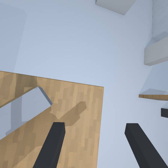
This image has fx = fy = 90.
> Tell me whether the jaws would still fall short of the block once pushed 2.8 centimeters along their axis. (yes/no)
Yes
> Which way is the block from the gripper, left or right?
Left
